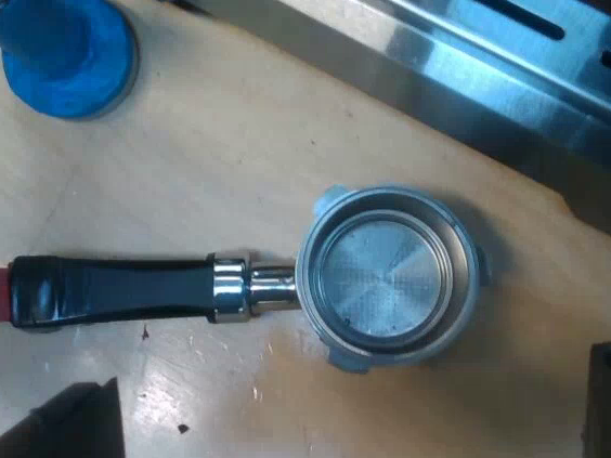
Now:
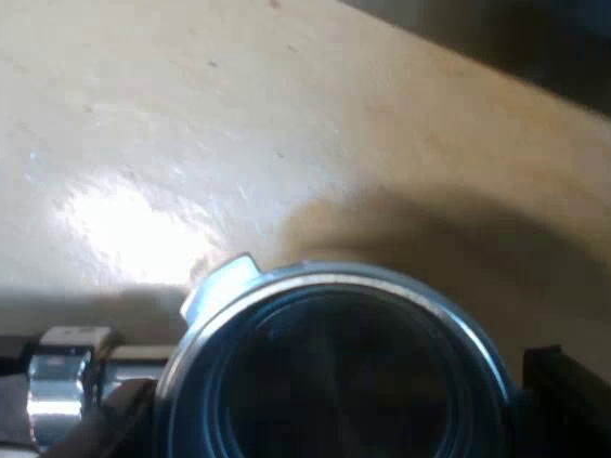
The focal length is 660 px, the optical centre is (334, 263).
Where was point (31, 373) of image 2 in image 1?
[214, 270]
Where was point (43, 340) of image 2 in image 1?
[216, 257]
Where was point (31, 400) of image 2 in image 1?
[212, 283]
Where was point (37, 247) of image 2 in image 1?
[201, 218]
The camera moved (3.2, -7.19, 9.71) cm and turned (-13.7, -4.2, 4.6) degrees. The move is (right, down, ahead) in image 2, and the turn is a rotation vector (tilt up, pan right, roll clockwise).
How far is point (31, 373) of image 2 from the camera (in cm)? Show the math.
Same point in image 1: (214, 270)
Lens distortion: small
With the camera's turn undone = (214, 270) rotated by (13.7, 4.2, -4.6) degrees = (256, 118)
Parallax in y = 118 - 373 = -255 px
Pixels from centre = 118 - 263 = -145 px
Depth = (focal length * move down - pixels from centre * move ahead) / parallax = (660 * (-7.19) - (-145) * 9.71) / (-255) = (-4745.4 - (-1407.95)) / (-255) = -3337.45 / (-255) = 13.1 cm
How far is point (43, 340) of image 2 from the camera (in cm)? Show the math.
Same point in image 1: (216, 257)
Lens distortion: small
With the camera's turn undone = (216, 257) rotated by (13.7, 4.2, -4.6) degrees = (256, 105)
Parallax in y = 105 - 340 = -235 px
Pixels from centre = 105 - 263 = -158 px
Depth = (focal length * move down - pixels from centre * move ahead) / parallax = (660 * (-7.19) - (-158) * 9.71) / (-235) = (-4745.4 - (-1534.18)) / (-235) = -3211.22 / (-235) = 13.7 cm
